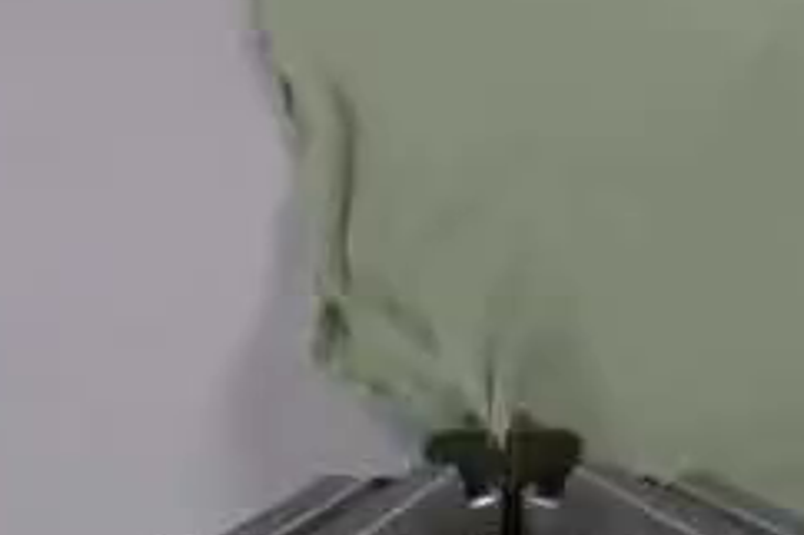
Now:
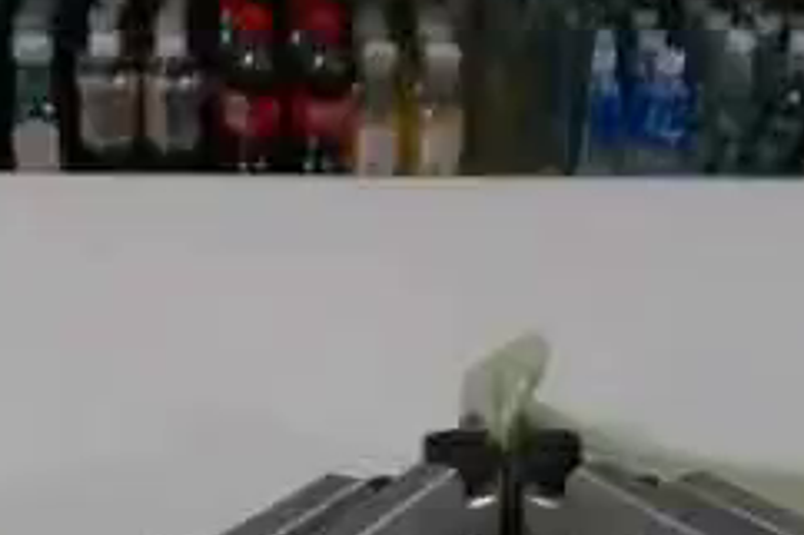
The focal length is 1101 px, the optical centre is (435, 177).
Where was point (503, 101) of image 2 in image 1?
out of view
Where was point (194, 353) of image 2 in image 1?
[169, 12]
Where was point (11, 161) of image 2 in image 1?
hidden
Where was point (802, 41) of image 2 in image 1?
out of view
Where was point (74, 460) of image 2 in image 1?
[94, 64]
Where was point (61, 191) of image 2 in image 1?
out of view
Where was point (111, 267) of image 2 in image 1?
out of view
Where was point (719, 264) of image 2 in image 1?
out of view
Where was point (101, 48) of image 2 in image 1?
out of view
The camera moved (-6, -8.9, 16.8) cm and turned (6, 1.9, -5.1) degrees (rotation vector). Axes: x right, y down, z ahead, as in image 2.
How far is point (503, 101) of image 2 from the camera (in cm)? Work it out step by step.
In image 1: out of view, so can't triangulate
Depth by eye ~ 118.7 cm
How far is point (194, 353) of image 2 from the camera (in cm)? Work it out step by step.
In image 1: (169, 12)
Lens distortion: small
Without the rotation = (169, 12) rotated by (-6, -1.9, 5.1) degrees = (144, 103)
Shift in y = 103 - 353 = -250 px
Pixels from centre = 103 - 177 = -74 px
Depth = (focal length * move down - pixels from centre * move ahead) / shift = (1101 * (-8.9) - (-74) * 16.8) / (-250) = (-9798.9 - (-1243.2)) / (-250) = -8555.7 / (-250) = 34.2 cm
